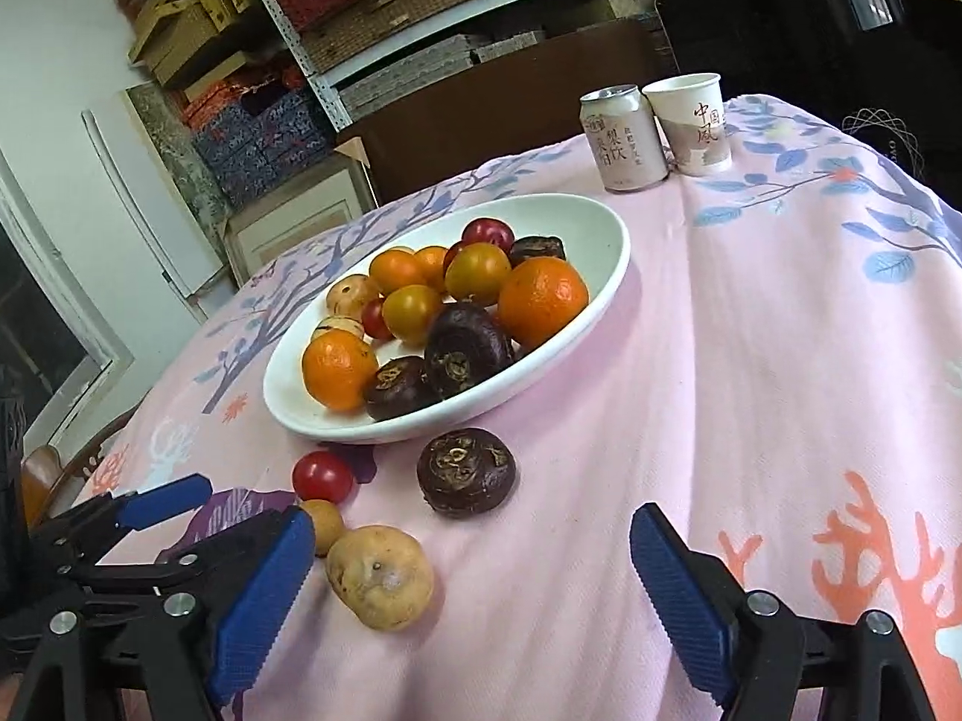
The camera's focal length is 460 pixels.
In pixel coordinates, is x of the dark purple round fruit near (464,469) minus x of the paper cup near (688,103) negative or positive?
=> negative
Suppose the planner flips the frame vertically. Which side, left or right, holds the paper cup near (688,103)?
=> right
